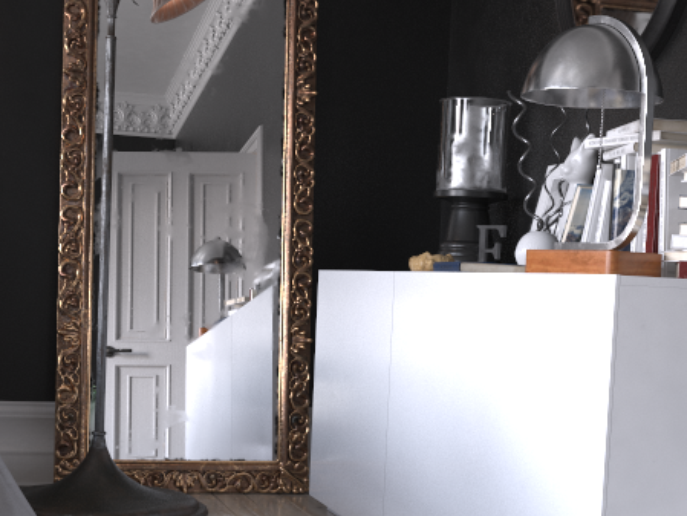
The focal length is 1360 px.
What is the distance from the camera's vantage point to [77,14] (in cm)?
526

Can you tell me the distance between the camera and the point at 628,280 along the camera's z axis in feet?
8.99

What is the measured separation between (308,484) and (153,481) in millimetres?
607

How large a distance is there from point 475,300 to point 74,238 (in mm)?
2173

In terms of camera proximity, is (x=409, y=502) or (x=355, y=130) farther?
(x=355, y=130)

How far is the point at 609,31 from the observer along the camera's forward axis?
307cm

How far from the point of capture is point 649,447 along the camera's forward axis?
2.75 meters

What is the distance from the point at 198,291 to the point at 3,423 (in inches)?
35.5

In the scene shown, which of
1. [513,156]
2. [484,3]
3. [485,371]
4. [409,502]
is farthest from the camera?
[484,3]

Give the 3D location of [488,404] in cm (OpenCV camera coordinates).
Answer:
(36, 36, 335)

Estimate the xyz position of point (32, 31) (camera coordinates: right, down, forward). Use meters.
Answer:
(-1.18, -0.85, 5.30)

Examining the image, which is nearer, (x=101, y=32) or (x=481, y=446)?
(x=481, y=446)

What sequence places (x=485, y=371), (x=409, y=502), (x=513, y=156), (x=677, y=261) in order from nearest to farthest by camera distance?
(x=677, y=261), (x=485, y=371), (x=409, y=502), (x=513, y=156)

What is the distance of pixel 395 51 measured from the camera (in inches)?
224

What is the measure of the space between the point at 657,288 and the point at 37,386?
3152 millimetres

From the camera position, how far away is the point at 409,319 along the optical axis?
3.99m

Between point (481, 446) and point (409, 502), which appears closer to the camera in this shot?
point (481, 446)

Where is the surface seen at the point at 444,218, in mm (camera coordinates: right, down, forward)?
(422, -163, 5689)

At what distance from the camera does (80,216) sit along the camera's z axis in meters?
5.20

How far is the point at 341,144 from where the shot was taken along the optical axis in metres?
5.62

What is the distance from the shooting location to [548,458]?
9.80 feet

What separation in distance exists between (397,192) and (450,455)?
2242 mm

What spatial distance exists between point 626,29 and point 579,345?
72 cm
